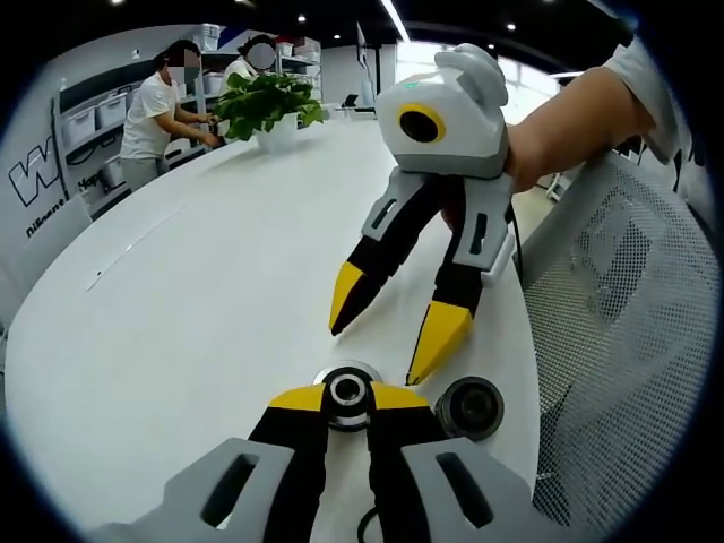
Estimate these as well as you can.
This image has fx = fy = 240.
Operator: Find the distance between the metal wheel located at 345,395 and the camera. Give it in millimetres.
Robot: 123 mm
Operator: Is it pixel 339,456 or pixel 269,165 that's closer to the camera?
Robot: Pixel 339,456
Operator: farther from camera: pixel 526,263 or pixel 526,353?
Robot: Pixel 526,263
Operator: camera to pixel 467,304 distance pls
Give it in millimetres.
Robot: 111 mm
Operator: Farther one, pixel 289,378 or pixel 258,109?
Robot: Pixel 258,109
